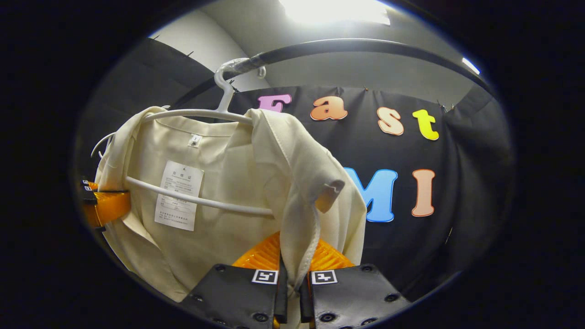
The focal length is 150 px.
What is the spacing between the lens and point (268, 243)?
101 mm

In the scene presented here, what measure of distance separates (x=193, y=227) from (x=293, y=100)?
1.12m

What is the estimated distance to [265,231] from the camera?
0.14m

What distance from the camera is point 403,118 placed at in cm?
75.1

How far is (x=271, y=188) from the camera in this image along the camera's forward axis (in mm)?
126

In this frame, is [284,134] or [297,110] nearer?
[284,134]

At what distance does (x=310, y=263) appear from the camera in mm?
77

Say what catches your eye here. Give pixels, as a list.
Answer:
- rail [356, 45]

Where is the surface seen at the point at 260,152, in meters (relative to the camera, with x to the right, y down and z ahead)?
(-0.028, -0.015, 0.120)

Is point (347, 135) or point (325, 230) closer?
point (325, 230)

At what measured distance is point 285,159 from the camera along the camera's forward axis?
0.348ft

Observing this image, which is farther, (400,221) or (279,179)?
(400,221)

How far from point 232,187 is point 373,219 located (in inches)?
29.44

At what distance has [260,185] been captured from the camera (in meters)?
0.14

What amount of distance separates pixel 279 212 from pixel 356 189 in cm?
9.8

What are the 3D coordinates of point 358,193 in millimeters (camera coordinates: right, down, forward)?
(81, 37, 167)

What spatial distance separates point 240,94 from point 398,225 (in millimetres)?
1711

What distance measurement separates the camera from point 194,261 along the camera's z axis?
0.12 meters
